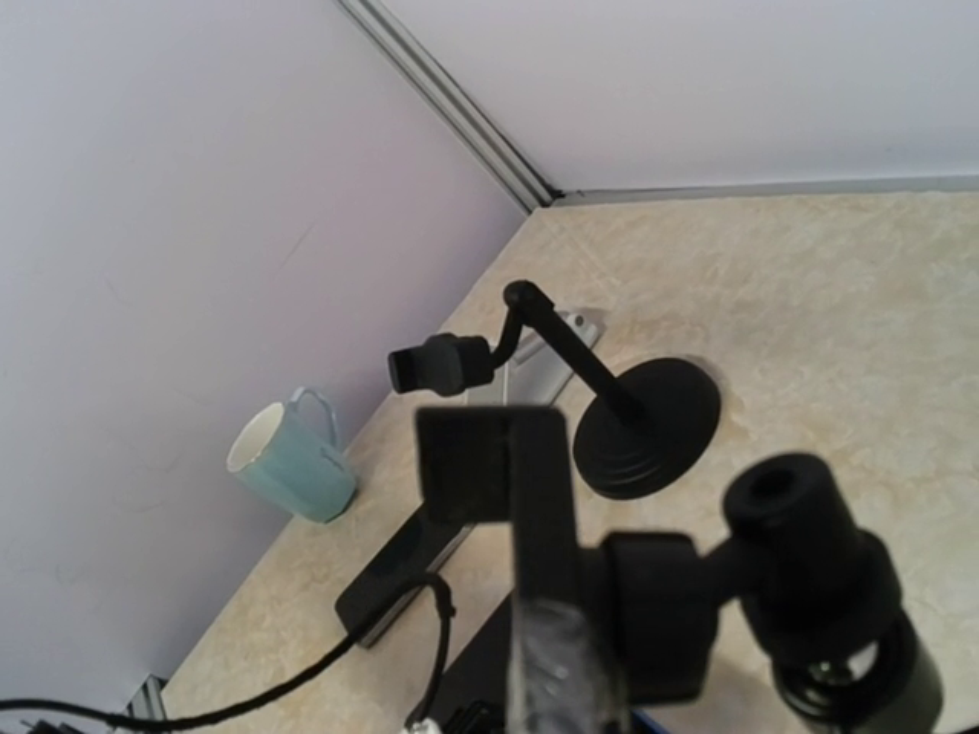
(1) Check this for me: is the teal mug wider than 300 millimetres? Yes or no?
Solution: No
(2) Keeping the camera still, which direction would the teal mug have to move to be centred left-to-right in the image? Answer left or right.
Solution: right
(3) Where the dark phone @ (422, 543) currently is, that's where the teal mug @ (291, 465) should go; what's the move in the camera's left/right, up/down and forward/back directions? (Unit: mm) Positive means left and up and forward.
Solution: -129, -51, -90
